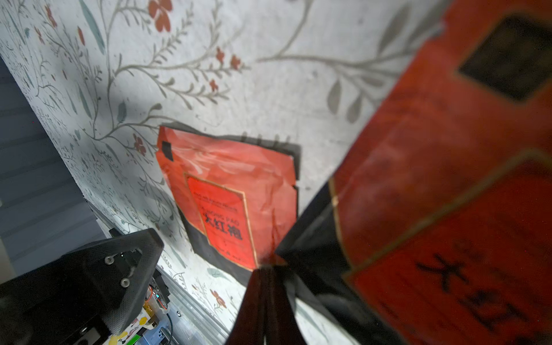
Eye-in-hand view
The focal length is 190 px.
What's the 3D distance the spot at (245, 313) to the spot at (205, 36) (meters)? Roughly 0.088 meters.
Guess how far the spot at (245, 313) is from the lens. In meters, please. 0.068 meters from the camera.
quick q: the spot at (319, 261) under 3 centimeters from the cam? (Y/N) N.
